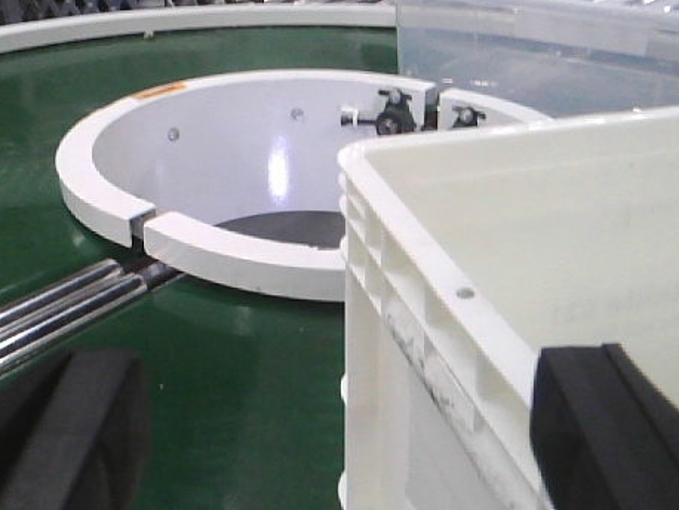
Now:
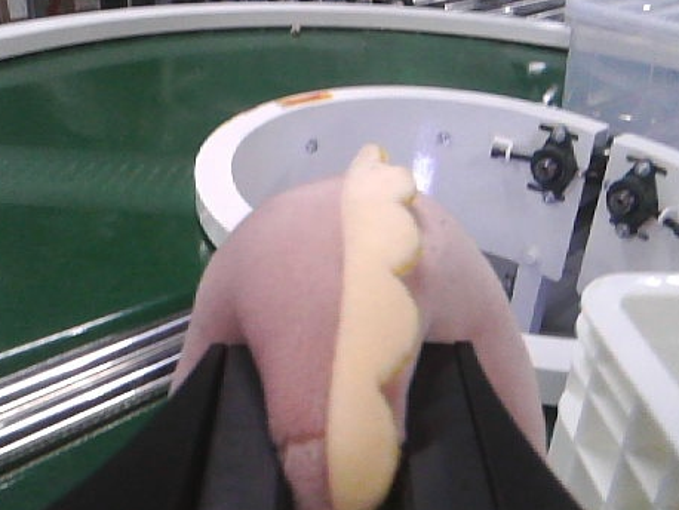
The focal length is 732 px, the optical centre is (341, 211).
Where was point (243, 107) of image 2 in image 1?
[99, 105]
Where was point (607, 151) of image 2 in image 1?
[437, 107]
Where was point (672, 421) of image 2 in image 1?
[383, 208]
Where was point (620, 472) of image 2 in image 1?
[369, 264]
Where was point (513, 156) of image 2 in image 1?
[360, 122]
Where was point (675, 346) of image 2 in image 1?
[411, 183]
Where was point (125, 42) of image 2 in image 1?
out of view
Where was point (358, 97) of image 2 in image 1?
[210, 84]
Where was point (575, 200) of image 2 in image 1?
hidden
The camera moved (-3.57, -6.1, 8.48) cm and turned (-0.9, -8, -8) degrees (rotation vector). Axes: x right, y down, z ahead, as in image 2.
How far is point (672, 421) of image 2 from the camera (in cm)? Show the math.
Same point in image 1: (383, 208)
Lens distortion: small
Without the rotation = (383, 208) rotated by (0.9, 8, 8) degrees = (488, 210)
Parallax in y = 210 - 421 = -211 px
Pixels from centre = 210 - 211 = -1 px
Depth = (focal length * move down - pixels from centre * move ahead) / parallax = (732 * (-6.1) - (-1) * 8.48) / (-211) = (-4465.2 - (-8.48)) / (-211) = -4456.72 / (-211) = 21.1 cm
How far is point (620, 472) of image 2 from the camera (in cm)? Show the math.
Same point in image 1: (369, 264)
Lens distortion: small
Without the rotation = (369, 264) rotated by (0.9, 8, 8) degrees = (465, 264)
Parallax in y = 264 - 472 = -208 px
Pixels from centre = 264 - 211 = 53 px
Depth = (focal length * move down - pixels from centre * move ahead) / parallax = (732 * (-6.1) - 53 * 8.48) / (-208) = (-4465.2 - 449.44) / (-208) = -4914.64 / (-208) = 23.6 cm
